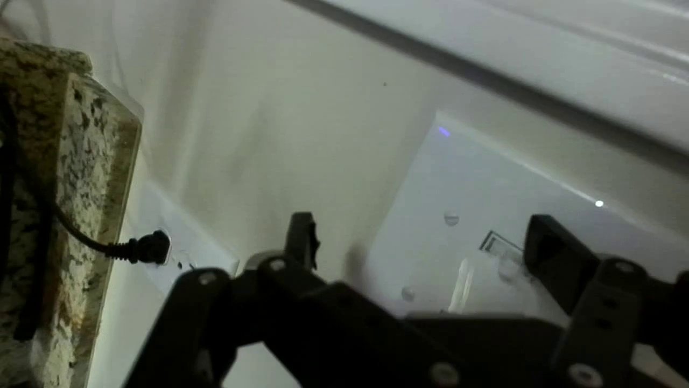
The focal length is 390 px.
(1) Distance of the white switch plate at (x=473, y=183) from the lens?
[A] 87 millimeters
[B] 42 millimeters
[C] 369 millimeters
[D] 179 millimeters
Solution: [D]
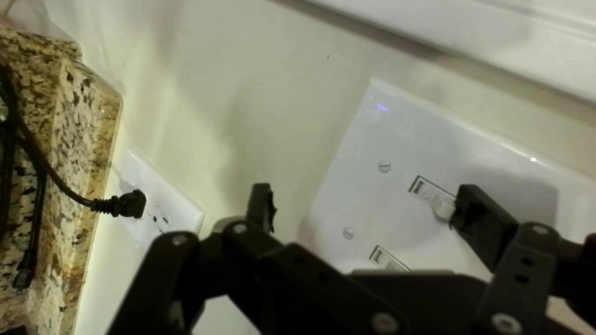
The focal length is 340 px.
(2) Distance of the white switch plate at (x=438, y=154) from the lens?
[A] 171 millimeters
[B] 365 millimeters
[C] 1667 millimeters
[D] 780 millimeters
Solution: [A]
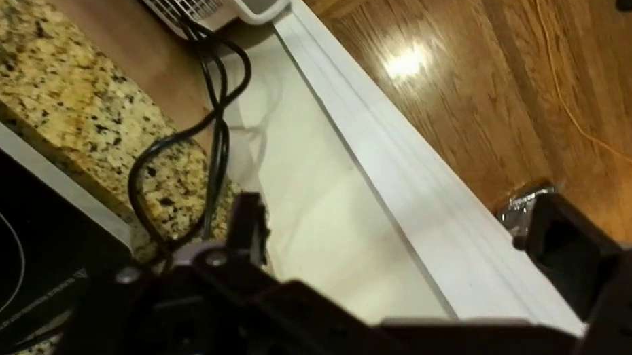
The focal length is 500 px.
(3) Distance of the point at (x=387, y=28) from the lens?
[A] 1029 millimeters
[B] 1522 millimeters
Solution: [B]
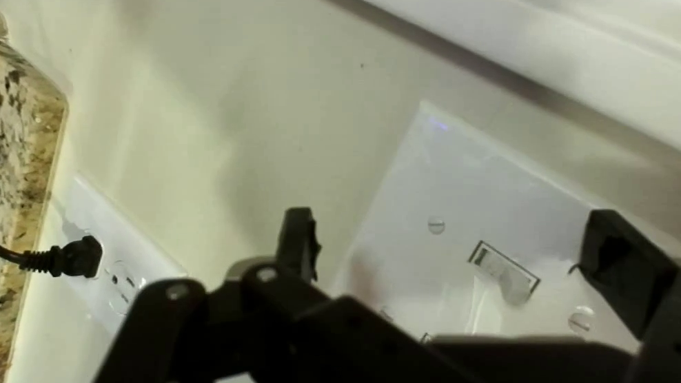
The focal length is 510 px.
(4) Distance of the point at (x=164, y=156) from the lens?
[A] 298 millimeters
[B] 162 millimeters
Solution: [A]
